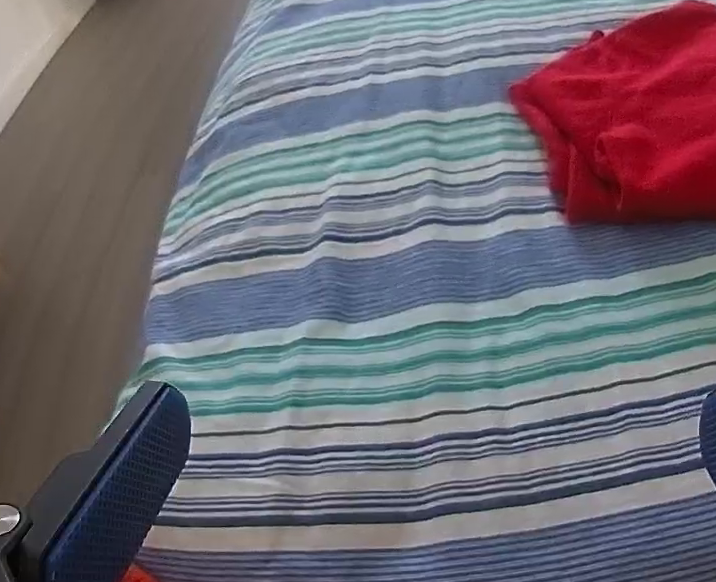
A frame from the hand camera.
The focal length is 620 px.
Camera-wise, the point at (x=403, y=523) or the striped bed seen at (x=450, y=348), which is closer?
point at (x=403, y=523)
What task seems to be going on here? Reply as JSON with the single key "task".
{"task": "handling or folding cloth items on a bed"}
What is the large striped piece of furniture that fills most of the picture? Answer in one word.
Bed
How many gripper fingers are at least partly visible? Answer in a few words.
Two gripper fingers
